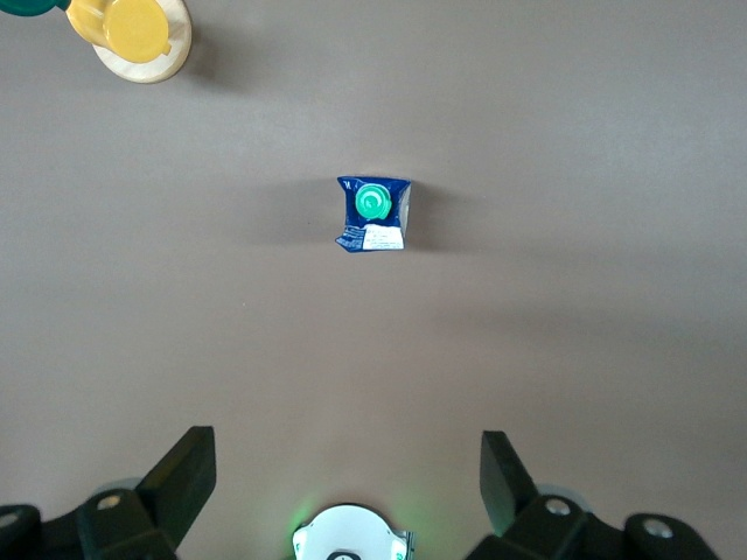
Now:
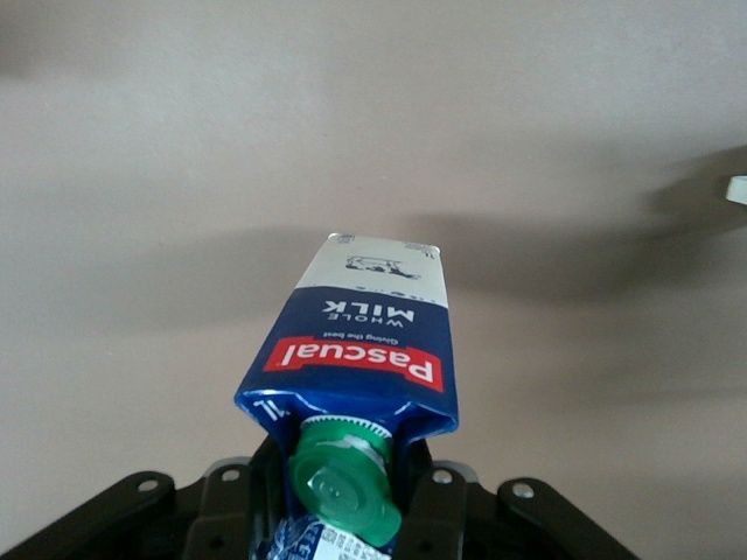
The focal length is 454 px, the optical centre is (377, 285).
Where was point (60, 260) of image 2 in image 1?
[228, 226]
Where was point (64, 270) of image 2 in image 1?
[229, 233]
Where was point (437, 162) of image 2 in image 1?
[522, 191]
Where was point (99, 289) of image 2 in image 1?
[252, 252]
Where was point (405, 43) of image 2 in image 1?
[513, 110]
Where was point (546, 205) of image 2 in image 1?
[593, 232]
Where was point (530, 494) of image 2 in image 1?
on the gripper
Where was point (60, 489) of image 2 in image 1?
[166, 418]
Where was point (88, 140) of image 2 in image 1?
[277, 142]
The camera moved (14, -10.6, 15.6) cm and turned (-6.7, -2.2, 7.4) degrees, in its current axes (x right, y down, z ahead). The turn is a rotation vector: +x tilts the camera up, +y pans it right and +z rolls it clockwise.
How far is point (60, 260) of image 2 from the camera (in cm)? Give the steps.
Match in image 1: (228, 226)
Lens distortion: small
Corrected for the turn = (228, 226) rotated by (6.7, 2.2, -7.4) degrees = (235, 191)
Disparity in x = 235 − 60 = 175 px
Pixels from centre = 235 − 377 = -142 px
Depth = (focal length × move right − pixels from centre × move ahead) / disparity = (454 × 14 − (-142) × 15.6) / 175 = (6356 − (-2215.2)) / 175 = 8571.2 / 175 = 49.0 cm
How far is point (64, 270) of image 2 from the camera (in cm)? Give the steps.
Match in image 1: (229, 233)
Lens distortion: small
Corrected for the turn = (229, 233) rotated by (6.7, 2.2, -7.4) degrees = (237, 198)
Disparity in x = 237 − 64 = 173 px
Pixels from centre = 237 − 377 = -140 px
Depth = (focal length × move right − pixels from centre × move ahead) / disparity = (454 × 14 − (-140) × 15.6) / 173 = (6356 − (-2184)) / 173 = 8540 / 173 = 49.4 cm
